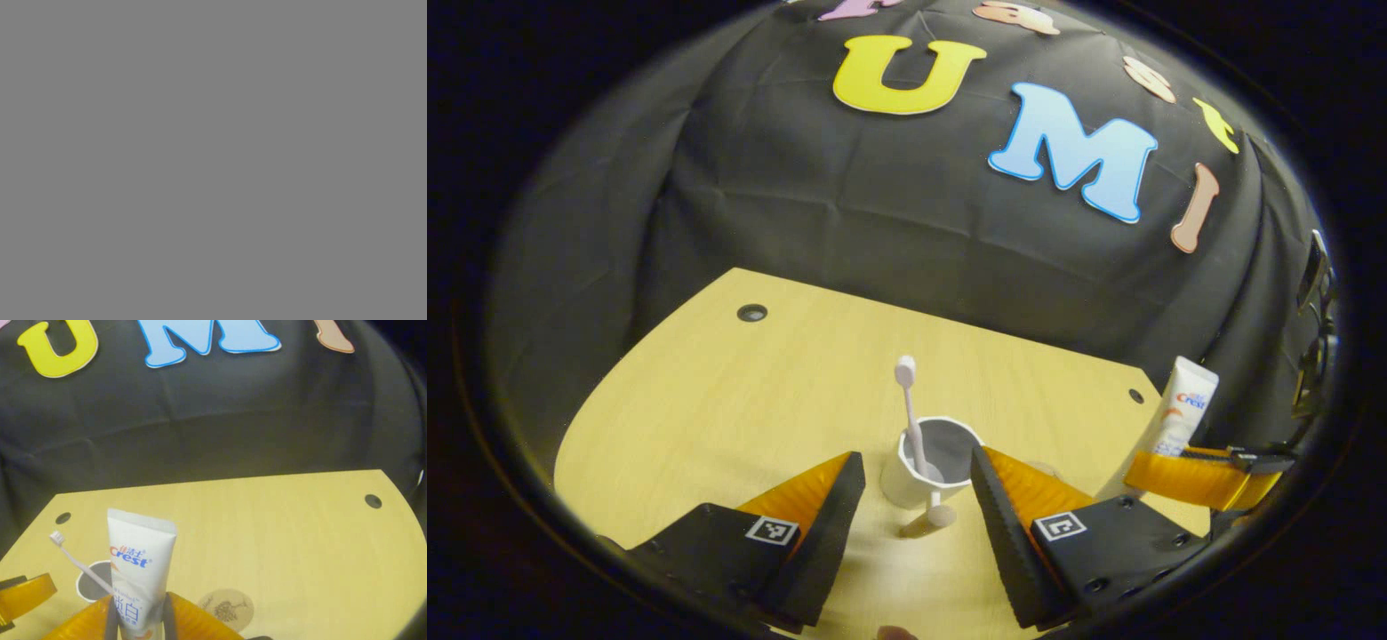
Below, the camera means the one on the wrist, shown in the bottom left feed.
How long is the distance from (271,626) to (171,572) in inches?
8.19

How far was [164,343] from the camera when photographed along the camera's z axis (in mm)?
458

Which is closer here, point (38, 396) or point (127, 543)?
point (127, 543)

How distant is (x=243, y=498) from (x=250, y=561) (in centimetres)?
19.7

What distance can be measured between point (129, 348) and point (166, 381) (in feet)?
0.518

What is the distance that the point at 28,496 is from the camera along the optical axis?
2.281 ft

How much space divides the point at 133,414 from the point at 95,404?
13.3 centimetres

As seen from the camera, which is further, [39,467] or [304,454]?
[39,467]

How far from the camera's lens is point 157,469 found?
2.159ft

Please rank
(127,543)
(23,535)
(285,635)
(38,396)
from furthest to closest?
1. (38,396)
2. (23,535)
3. (285,635)
4. (127,543)

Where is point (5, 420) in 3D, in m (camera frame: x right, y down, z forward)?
(-0.808, -0.327, 0.535)

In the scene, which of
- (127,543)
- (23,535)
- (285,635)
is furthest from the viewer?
(23,535)

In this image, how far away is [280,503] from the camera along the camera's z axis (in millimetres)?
485

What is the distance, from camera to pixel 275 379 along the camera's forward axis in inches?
18.81

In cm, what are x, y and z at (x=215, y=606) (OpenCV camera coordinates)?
(2.1, 21.5, 27.6)

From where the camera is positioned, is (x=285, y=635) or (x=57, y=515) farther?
(x=57, y=515)

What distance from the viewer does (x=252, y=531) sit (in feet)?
1.379

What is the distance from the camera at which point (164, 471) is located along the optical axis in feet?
2.173

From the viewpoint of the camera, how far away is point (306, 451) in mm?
571

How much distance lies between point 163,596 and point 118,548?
4.8 cm

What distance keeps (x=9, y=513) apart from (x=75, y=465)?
467 mm

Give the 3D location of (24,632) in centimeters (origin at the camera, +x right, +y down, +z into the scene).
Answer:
(-31.3, 32.6, 17.4)

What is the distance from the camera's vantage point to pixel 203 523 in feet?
1.490
